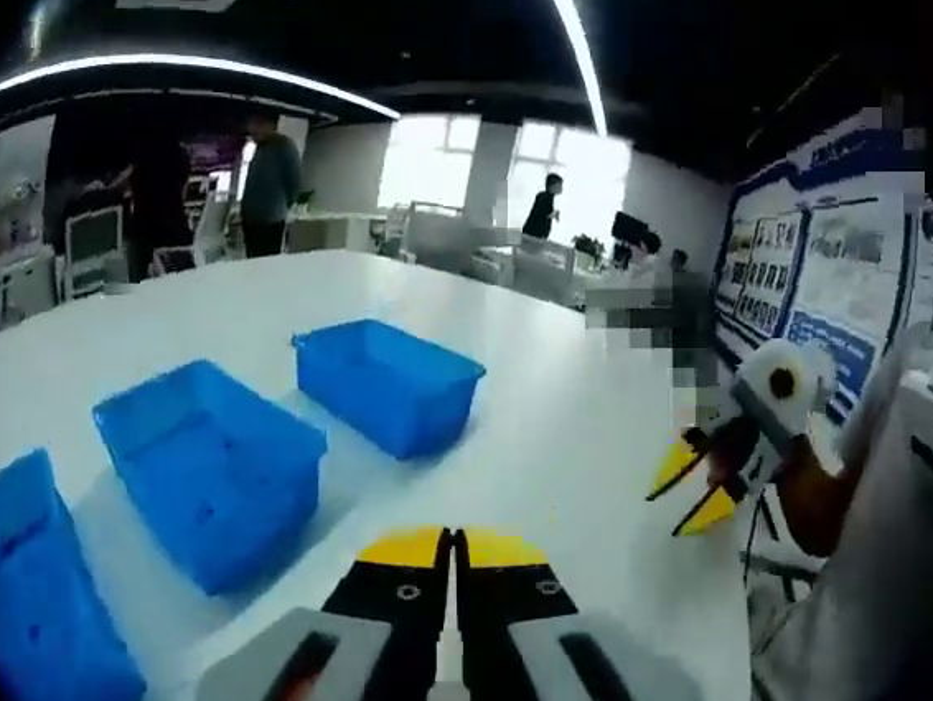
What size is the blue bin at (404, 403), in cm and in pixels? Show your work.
Actual span ≈ 17.8 cm
Opposite edges: (297, 351), (466, 422)
Span in pixels = √((466 − 297)² + (422 − 351)²) = 183 px
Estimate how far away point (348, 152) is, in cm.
449.5
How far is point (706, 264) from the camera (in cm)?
338.9
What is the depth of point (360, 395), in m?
0.29
